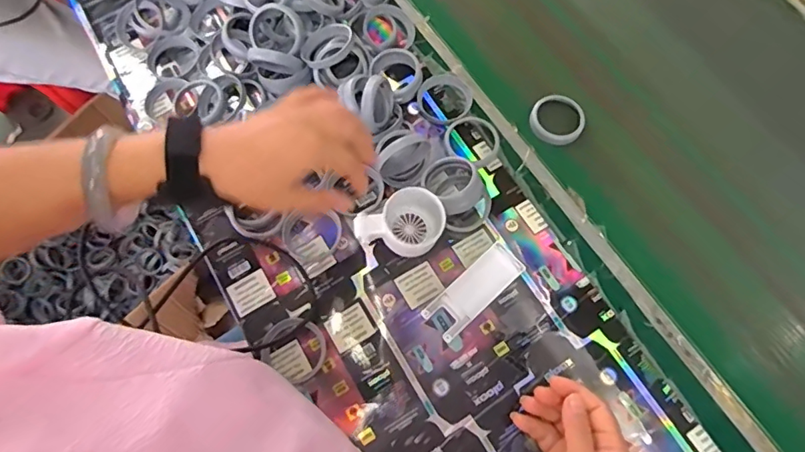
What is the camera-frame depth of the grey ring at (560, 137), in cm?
58.1
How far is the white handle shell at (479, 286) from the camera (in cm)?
49.8
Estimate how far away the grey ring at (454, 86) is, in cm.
55.9
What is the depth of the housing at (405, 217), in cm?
49.7
